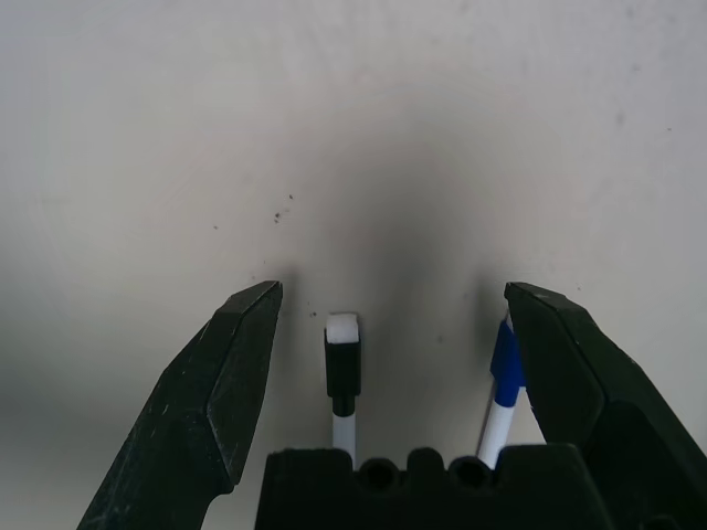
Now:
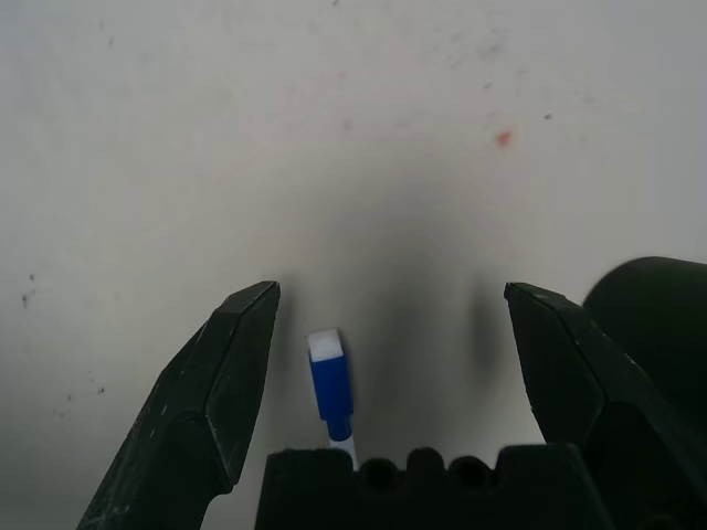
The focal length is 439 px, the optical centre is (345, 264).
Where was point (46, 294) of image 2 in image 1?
[264, 191]
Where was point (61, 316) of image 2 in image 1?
[270, 217]
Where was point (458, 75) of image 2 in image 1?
out of view
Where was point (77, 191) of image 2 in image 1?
[328, 94]
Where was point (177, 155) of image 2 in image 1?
[435, 81]
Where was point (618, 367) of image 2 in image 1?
on the gripper
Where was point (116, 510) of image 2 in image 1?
on the gripper
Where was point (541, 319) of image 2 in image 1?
on the gripper
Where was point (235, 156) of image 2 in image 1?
[490, 97]
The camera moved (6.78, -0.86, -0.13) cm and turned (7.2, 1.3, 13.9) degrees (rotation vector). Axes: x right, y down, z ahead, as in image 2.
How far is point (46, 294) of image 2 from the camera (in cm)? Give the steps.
Match in image 1: (264, 191)
Lens distortion: small
Without the rotation = (264, 191) rotated by (-7.2, -1.3, -13.9) degrees = (246, 269)
Shift in x = 246 - 46 = 200 px
Pixels from centre = 246 - 345 = -99 px
Depth = (focal length * move right - pixels from centre * move ahead) / shift = (439 * 6.78 - (-99) * (-0.13)) / 200 = (2976.42 - 12.87) / 200 = 2963.55 / 200 = 14.8 cm
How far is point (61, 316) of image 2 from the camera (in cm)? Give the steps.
Match in image 1: (270, 217)
Lens distortion: small
Without the rotation = (270, 217) rotated by (-7.2, -1.3, -13.9) degrees = (258, 292)
Shift in x = 258 - 61 = 197 px
Pixels from centre = 258 - 345 = -87 px
Depth = (focal length * move right - pixels from centre * move ahead) / shift = (439 * 6.78 - (-87) * (-0.13)) / 197 = (2976.42 - 11.31) / 197 = 2965.11 / 197 = 15.1 cm
